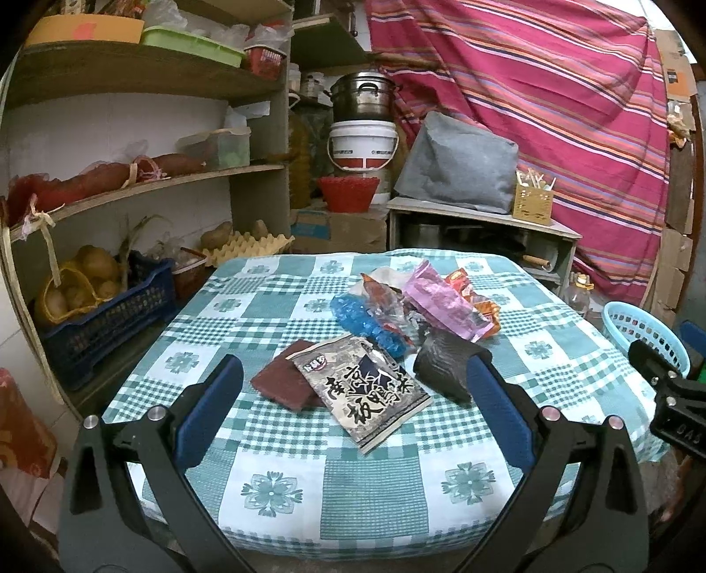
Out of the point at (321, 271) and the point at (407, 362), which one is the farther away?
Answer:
point at (321, 271)
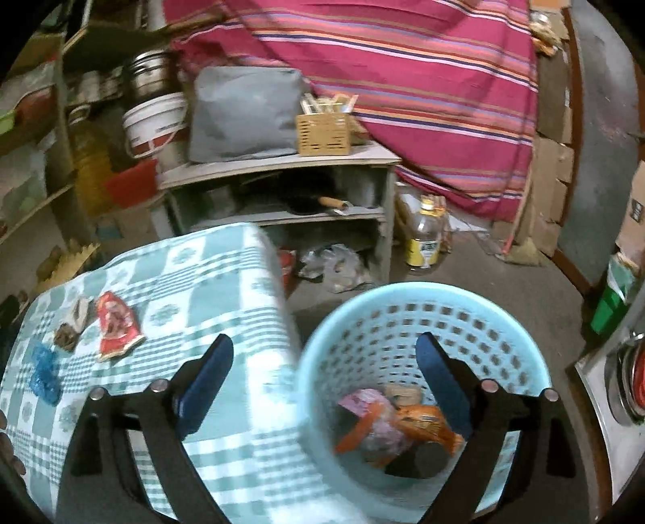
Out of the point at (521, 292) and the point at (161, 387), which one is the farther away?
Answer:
point at (521, 292)
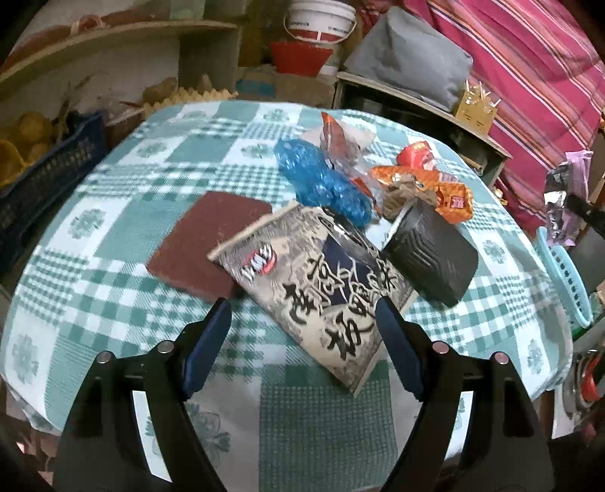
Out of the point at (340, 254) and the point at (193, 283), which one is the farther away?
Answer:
point at (340, 254)
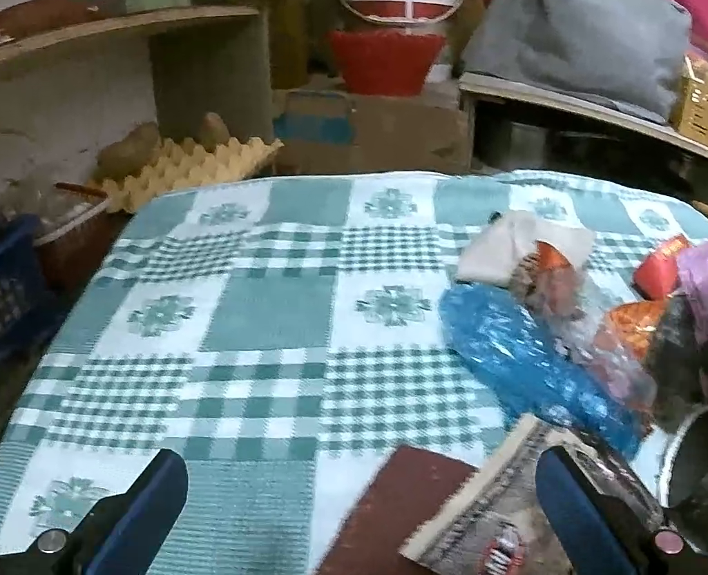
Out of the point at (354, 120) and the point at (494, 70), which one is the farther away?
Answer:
point at (494, 70)
